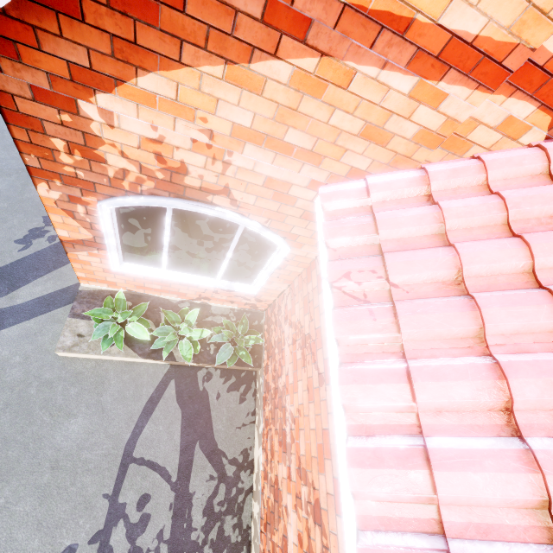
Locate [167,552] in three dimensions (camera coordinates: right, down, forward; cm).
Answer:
(-134, 339, 339)

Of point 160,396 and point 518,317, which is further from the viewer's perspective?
point 160,396

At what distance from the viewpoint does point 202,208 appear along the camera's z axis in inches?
105

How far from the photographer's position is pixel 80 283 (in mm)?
4102

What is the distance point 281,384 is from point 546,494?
2.86 meters

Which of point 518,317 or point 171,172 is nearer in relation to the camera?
point 518,317

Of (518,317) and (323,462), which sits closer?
(518,317)

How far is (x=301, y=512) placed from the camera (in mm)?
2742

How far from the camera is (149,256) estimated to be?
3508mm

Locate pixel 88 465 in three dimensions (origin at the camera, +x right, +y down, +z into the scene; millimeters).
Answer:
(-2370, 2381, 3486)

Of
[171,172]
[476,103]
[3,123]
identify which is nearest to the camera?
[476,103]

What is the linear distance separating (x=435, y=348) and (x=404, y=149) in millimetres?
1499

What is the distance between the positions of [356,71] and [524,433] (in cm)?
214

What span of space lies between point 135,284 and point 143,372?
1334 mm

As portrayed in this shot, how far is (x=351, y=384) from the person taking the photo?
1553mm

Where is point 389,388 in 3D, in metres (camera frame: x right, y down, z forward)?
(0.62, 0.61, 1.51)

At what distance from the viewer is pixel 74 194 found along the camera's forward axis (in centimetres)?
255

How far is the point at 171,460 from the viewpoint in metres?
3.82

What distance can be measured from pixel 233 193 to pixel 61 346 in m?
3.26

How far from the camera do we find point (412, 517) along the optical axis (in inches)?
51.4

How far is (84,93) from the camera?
1789mm

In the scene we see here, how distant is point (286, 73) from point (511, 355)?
2.05 meters

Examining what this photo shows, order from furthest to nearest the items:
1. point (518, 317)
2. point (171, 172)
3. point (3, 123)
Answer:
1. point (3, 123)
2. point (171, 172)
3. point (518, 317)
